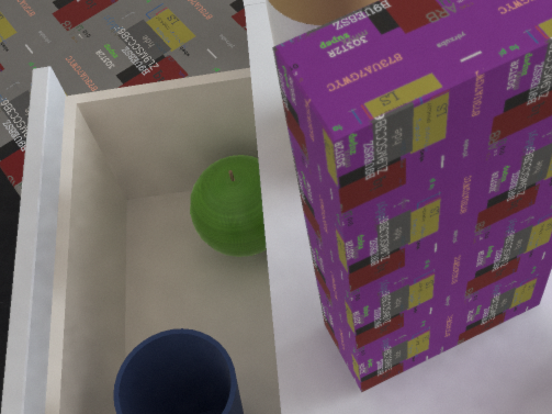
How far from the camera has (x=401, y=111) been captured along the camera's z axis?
0.709 ft

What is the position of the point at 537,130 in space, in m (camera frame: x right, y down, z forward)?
(0.080, -0.024, 0.255)

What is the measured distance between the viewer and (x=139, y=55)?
3.263 feet

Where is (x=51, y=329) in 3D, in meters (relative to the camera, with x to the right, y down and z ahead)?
(-0.128, 0.070, 0.465)

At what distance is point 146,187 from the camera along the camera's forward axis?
64.2cm

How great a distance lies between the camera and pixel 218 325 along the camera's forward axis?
1.923 feet

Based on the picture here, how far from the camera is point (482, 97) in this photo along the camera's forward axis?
228 millimetres

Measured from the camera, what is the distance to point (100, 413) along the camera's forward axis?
508mm

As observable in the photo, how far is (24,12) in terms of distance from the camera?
1060mm

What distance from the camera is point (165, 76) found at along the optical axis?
97.1 centimetres

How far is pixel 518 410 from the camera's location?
0.363 m

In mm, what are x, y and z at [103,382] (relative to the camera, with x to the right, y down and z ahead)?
(-110, 112, 524)

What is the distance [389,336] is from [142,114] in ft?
0.965
